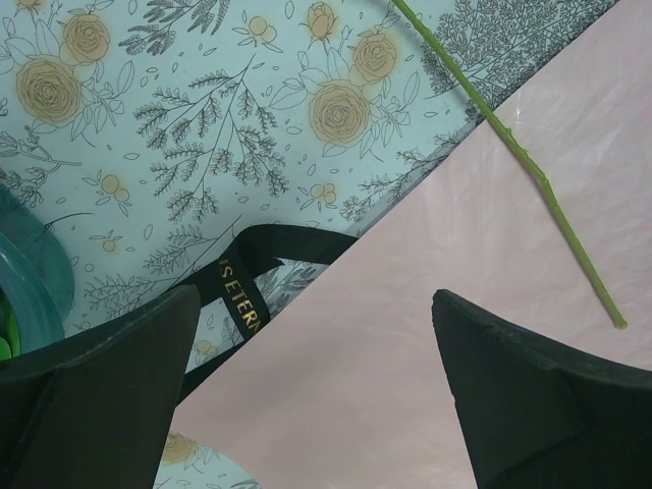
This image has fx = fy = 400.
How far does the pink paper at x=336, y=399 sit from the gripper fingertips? 0.186 meters
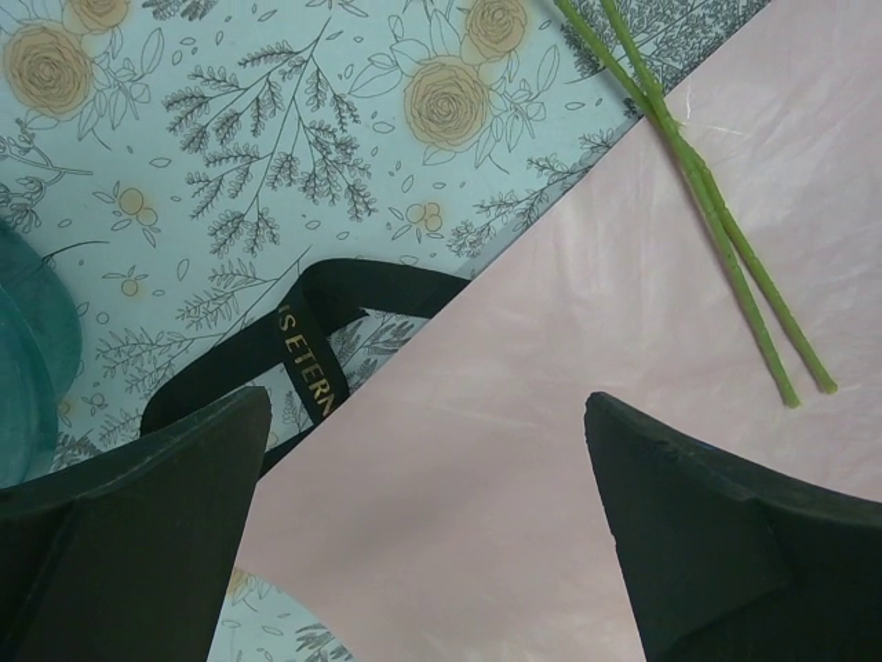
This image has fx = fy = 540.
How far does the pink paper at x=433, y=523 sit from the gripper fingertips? 0.172 meters
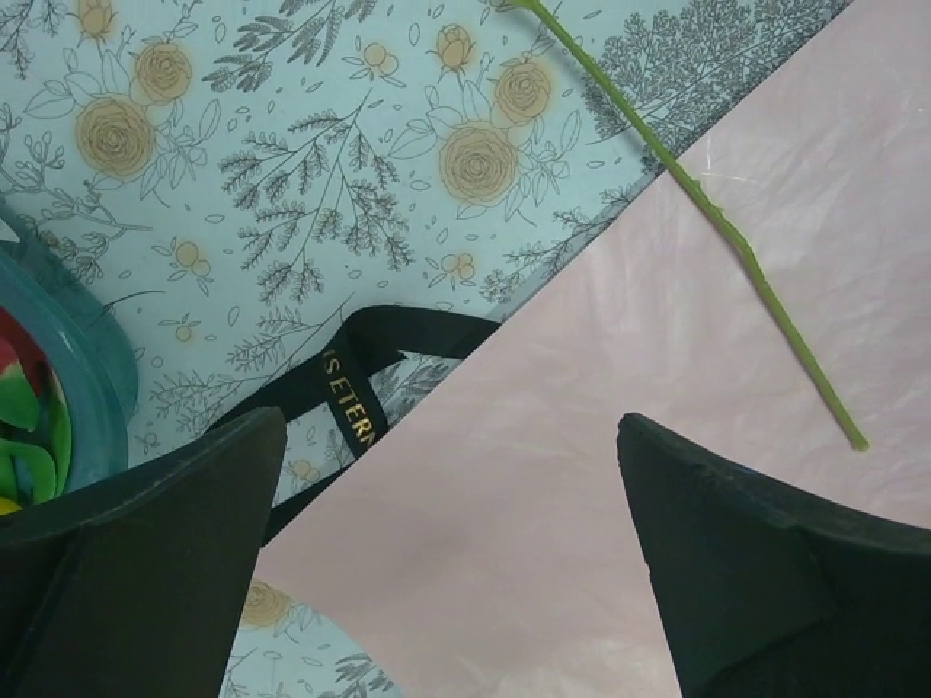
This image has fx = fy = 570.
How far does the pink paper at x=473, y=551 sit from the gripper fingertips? 0.205 meters
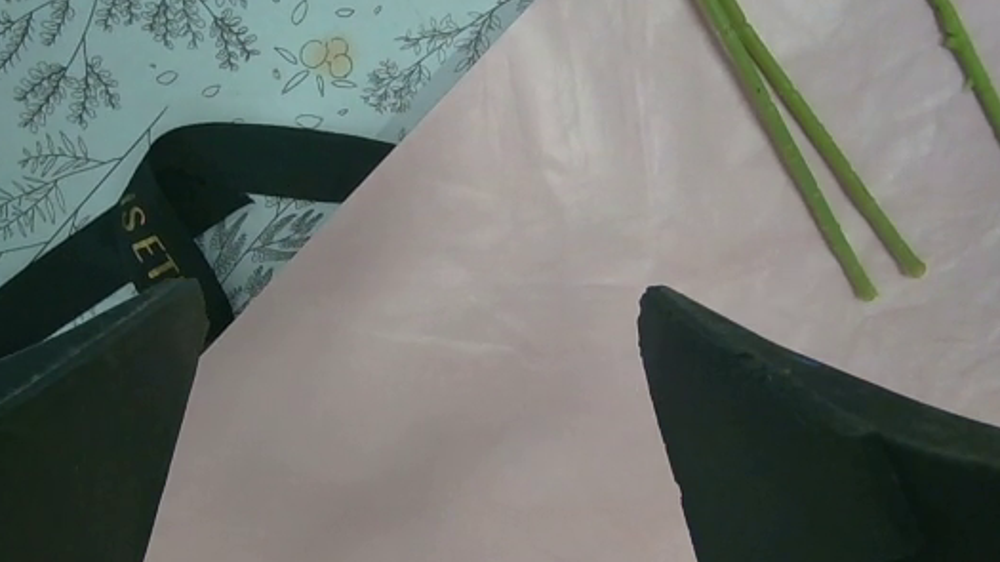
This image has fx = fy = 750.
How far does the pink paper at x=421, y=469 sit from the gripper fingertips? 0.154 meters
